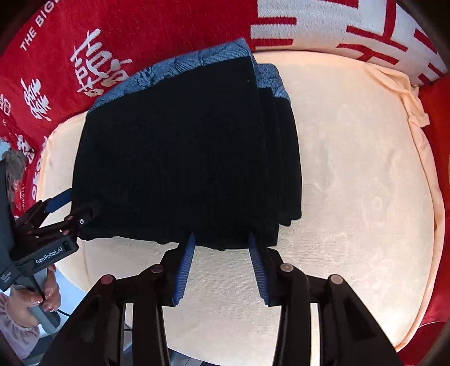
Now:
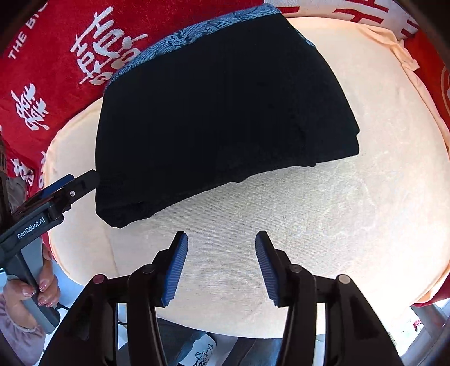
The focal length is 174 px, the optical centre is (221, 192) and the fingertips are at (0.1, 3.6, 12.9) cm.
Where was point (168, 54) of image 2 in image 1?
[135, 94]
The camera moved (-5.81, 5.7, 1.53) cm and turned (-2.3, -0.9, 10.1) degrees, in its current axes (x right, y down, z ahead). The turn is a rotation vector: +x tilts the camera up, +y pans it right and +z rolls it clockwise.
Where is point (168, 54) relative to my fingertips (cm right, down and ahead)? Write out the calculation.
Same point in image 1: (135, 94)
Lens distortion: too large to triangulate
Estimated depth ≈ 14.4 cm
Right of the camera ≈ -6.0 cm
Down from the camera ≈ -15.7 cm
Offset = (right, down, depth) − fingertips = (-6.0, -15.7, 14.4) − (0.1, 3.6, 12.9) = (-6.1, -19.3, 1.5) cm
If I closed now, would that point be between the fingertips? no
